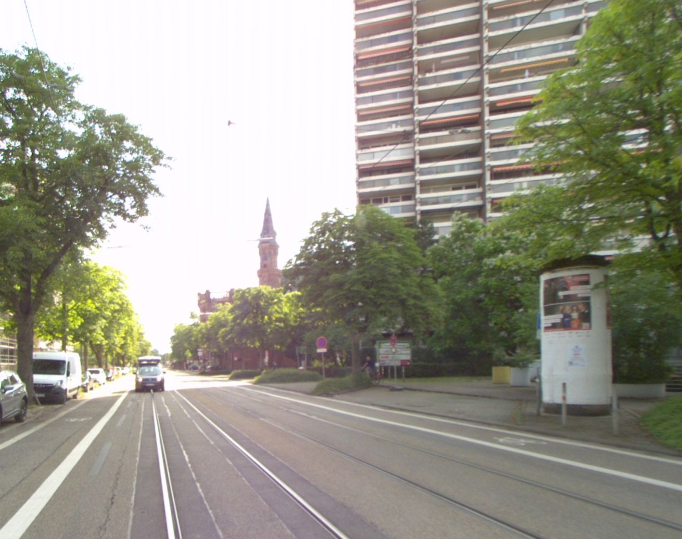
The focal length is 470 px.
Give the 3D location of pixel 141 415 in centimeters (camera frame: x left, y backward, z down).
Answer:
(668, -1451, 480)

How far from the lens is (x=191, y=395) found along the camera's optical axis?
77.5 ft

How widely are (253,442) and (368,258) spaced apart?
16.8 m

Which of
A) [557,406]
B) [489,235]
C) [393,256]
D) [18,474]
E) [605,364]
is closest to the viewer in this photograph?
[18,474]

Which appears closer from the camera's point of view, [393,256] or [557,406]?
[557,406]

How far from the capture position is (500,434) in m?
11.0

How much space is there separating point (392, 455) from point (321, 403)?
971 centimetres

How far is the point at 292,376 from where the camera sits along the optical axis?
36023mm

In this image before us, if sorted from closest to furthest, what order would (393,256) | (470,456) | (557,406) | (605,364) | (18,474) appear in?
(18,474), (470,456), (605,364), (557,406), (393,256)

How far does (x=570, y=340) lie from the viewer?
1350cm

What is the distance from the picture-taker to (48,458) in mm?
7495

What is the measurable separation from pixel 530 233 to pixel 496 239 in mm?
1848

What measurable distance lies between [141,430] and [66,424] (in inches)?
137

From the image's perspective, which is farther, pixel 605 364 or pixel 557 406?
pixel 557 406

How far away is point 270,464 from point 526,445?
522cm

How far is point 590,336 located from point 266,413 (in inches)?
350

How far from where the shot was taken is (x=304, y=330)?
50.6 meters

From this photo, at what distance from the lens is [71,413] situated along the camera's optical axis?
15.5m

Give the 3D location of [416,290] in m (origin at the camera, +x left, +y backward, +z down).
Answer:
(-3.57, -25.61, 1.21)

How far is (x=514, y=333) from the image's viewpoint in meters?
36.6

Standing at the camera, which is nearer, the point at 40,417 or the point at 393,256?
the point at 40,417

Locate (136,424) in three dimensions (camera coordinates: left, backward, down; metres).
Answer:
(5.82, -12.26, 4.33)

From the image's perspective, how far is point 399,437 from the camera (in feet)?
32.9
